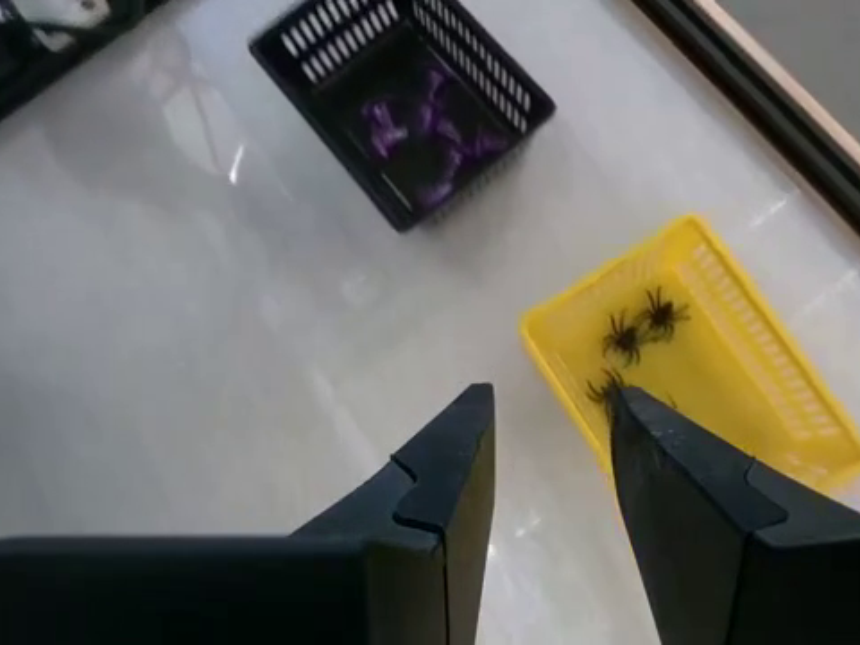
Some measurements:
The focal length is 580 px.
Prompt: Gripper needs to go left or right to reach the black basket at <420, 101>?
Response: left

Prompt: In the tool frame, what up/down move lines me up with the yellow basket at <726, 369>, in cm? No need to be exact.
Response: 9 centimetres down

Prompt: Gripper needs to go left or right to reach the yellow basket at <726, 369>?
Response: right

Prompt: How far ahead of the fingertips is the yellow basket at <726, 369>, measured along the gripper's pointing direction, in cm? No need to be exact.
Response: 21 centimetres

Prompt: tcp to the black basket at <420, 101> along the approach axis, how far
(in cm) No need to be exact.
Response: 31 centimetres

